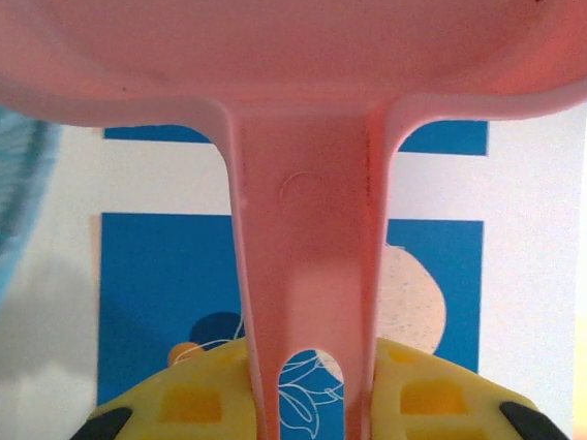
Quick one: depth of the dustpan handle seen at (308, 271) in cm? -> Around 7.2 cm.
Quick one: depth of the spot at (241, 135) in cm? -> Around 6.5 cm.
Quick one: depth of the spot at (370, 227) in cm? -> Around 7.0 cm.
Quick one: depth of the spot at (412, 146) in cm? -> Around 65.8 cm.
Quick one: depth of the spot at (455, 216) in cm? -> Around 67.0 cm.
Quick one: depth of the spot at (283, 67) in cm? -> Around 9.1 cm.
